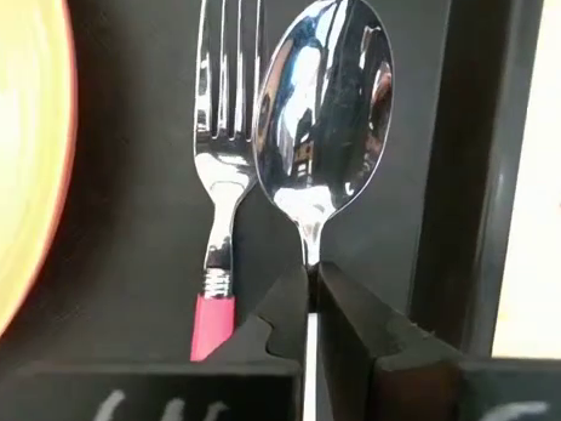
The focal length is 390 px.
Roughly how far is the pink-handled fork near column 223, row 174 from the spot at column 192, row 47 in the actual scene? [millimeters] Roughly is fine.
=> 47
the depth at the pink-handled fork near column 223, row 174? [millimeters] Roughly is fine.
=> 138
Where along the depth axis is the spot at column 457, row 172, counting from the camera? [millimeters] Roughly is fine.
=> 138
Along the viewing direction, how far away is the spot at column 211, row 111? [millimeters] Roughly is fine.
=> 138
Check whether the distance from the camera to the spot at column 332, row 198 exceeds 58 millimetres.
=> yep
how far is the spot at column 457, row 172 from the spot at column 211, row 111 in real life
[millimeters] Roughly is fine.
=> 89
